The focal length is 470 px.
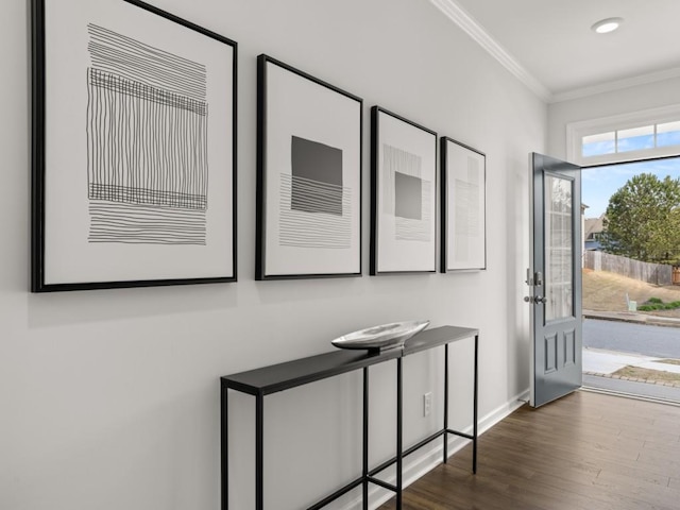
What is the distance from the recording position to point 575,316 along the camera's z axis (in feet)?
13.8

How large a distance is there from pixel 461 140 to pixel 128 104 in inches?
87.4

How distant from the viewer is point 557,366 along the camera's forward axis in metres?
3.95

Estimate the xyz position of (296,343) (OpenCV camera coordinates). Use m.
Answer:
(-0.17, 0.35, 1.87)

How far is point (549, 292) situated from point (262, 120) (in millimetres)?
3090

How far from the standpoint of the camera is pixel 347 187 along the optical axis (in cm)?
206

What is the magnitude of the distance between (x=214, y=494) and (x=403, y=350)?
0.91m

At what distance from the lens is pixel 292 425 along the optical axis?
6.03 feet

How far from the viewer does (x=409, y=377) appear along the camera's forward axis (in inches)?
99.3

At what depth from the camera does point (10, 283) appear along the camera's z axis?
1.11m

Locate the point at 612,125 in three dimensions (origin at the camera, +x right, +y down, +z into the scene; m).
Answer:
(2.45, -1.16, 4.25)

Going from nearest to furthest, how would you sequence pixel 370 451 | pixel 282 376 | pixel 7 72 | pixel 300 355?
pixel 7 72
pixel 282 376
pixel 300 355
pixel 370 451

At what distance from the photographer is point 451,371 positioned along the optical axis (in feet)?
9.46

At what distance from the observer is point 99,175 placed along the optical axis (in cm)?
125

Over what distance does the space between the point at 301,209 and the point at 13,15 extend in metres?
1.03

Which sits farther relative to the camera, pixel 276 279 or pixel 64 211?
pixel 276 279

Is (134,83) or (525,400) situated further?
(525,400)

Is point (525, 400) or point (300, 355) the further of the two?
point (525, 400)

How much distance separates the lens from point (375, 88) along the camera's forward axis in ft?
7.52

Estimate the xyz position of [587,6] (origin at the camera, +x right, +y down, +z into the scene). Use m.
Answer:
(1.52, -1.52, 2.91)

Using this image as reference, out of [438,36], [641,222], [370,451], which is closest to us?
[370,451]

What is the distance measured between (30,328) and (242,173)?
31.4 inches

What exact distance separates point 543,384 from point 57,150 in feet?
12.1
